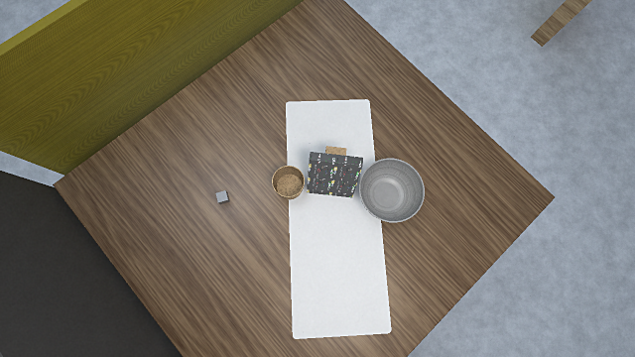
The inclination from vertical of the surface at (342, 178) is 17°.
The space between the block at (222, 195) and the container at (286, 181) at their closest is 10.9 cm.
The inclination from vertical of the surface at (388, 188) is 90°.
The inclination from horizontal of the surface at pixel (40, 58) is 90°.
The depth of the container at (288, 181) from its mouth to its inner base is 5.2 cm.
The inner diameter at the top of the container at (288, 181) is 6.9 cm.
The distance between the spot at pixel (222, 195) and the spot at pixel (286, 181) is 15.0 cm.
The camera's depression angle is 76°.
